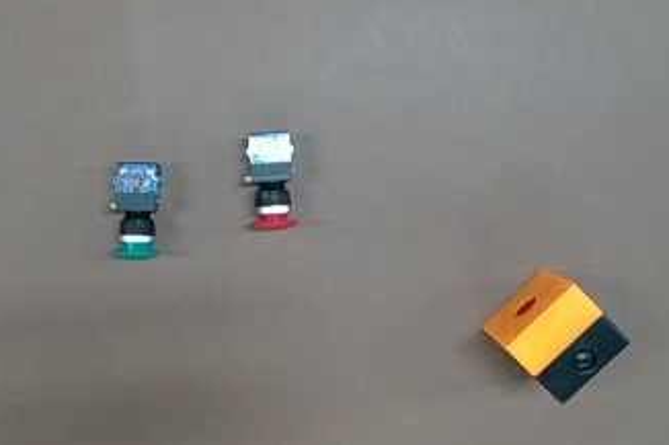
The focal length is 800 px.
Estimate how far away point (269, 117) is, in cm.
66.3
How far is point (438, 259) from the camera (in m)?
0.675
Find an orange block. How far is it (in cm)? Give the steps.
Location: (548, 314)
Edge pixels: (508, 352), (577, 287)
Span in the image = sqrt((577 - 508)^2 + (352 - 287)^2) = 95 px
True span ≈ 7.1 cm
Depth = focal length * true span / span in the image = 800 * 7.1 / 95 = 59.8 cm
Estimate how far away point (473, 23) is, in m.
0.650
